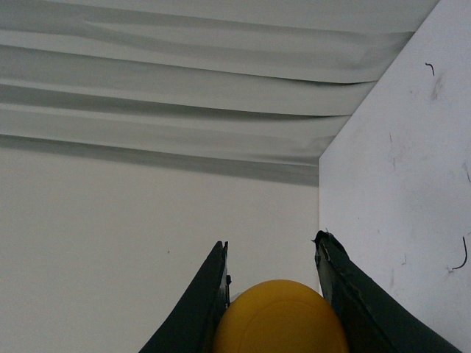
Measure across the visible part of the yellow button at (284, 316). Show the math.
Actual size ≈ 3.0 cm
Endpoints: (223, 316), (336, 316)
Apparent size = 336 − 223 = 113 px
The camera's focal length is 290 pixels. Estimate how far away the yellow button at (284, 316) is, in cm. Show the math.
Distance from the camera = focal length × actual size / apparent size = 290 × 3.0 / 113 = 7.7 cm
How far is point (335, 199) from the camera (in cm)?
73.9
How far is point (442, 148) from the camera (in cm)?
38.0
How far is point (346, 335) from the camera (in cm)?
7.8
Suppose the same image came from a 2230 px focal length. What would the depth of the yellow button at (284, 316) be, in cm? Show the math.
Distance from the camera = focal length × actual size / apparent size = 2230 × 3.0 / 113 = 59.2 cm
